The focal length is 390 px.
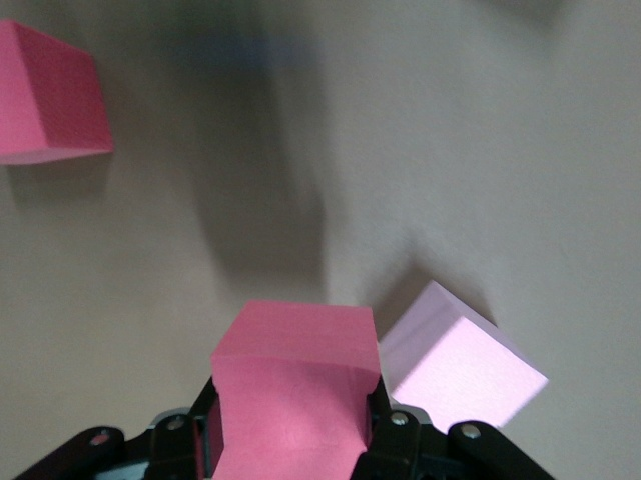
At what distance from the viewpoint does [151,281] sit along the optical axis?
0.266 meters

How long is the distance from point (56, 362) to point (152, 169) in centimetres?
16.4

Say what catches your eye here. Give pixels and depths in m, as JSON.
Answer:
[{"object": "red cube", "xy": [292, 396], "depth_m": 0.131}]

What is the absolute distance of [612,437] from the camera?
276 mm

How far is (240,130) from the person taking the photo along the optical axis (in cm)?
24.3

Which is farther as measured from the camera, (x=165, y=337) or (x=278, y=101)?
(x=165, y=337)

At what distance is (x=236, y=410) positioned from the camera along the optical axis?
0.133 metres

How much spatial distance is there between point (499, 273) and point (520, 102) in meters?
0.108

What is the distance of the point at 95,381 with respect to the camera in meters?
0.284

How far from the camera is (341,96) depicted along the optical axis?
236 millimetres

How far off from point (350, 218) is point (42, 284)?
0.220m

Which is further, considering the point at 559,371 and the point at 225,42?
the point at 559,371

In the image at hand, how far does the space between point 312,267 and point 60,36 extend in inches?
8.33

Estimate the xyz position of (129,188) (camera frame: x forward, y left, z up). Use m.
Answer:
(0.253, 0.127, 0.035)

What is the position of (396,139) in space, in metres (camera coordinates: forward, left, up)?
(0.240, -0.045, 0.063)

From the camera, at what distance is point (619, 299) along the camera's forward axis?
25.5 centimetres

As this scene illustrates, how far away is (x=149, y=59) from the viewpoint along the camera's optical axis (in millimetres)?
236
